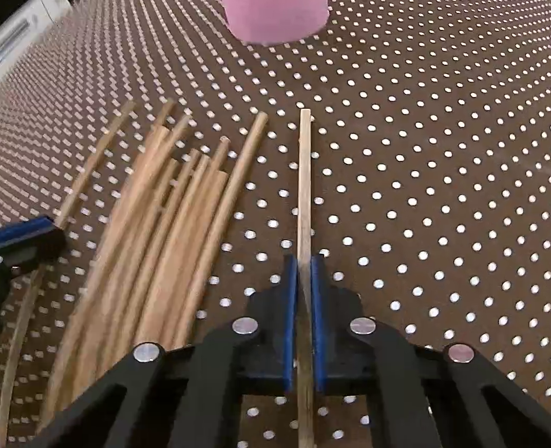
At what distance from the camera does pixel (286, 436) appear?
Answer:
10.6 centimetres.
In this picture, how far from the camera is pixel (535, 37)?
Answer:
17.5 centimetres.
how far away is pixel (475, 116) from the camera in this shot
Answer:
15.2 centimetres.
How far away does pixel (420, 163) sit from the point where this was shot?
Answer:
14.5 centimetres.
